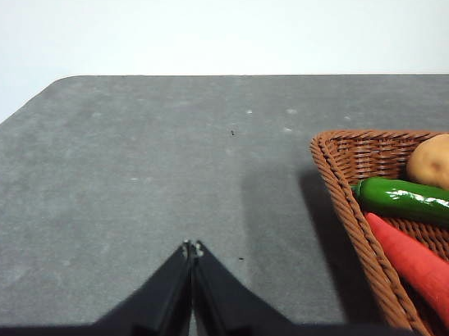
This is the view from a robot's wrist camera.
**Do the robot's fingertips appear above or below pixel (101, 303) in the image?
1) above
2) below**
1) above

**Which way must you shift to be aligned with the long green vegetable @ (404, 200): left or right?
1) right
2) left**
1) right

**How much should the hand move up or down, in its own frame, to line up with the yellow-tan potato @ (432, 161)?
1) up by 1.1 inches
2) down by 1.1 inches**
2) down by 1.1 inches

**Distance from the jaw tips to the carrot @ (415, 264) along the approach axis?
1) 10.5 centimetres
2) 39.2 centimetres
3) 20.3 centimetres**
1) 10.5 centimetres

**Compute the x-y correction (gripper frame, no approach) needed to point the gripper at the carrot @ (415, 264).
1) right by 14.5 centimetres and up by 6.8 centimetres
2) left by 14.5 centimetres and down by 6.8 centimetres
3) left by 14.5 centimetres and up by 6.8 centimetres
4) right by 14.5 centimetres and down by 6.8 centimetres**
4) right by 14.5 centimetres and down by 6.8 centimetres

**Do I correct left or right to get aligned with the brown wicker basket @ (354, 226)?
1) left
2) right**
2) right

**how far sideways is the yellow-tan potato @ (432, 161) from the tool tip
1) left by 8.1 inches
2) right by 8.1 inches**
2) right by 8.1 inches

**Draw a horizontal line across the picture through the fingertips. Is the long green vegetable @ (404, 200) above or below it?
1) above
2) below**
1) above

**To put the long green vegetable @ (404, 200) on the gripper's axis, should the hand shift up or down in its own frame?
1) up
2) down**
2) down

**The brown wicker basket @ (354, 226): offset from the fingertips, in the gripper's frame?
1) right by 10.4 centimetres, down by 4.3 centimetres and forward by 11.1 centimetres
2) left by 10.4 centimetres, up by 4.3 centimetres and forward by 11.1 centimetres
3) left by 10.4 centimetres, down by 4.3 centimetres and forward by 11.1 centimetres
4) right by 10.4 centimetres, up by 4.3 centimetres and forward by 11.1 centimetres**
1) right by 10.4 centimetres, down by 4.3 centimetres and forward by 11.1 centimetres

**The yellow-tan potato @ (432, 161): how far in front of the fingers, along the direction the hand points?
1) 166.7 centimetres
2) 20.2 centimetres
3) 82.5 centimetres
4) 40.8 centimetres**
2) 20.2 centimetres

